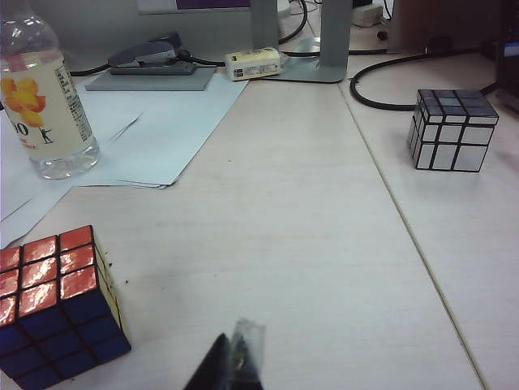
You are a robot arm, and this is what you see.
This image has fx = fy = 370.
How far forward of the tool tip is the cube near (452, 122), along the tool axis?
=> In the gripper's forward direction, the gap from the tips to the cube near (452, 122) measures 246 mm.
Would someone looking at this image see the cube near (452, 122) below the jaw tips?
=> No.
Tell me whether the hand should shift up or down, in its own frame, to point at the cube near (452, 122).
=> In the tool frame, the vertical direction toward the cube near (452, 122) is down.
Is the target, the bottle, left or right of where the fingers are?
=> To line up with the bottle, the gripper must shift left.
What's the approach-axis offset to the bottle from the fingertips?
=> The bottle lies ahead of the gripper tips, along the gripper axis, by 250 mm.
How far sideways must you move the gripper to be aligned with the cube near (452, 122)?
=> The off-center distance of the cube near (452, 122) from the gripper centerline is 166 mm to the right.
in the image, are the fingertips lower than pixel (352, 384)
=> No.
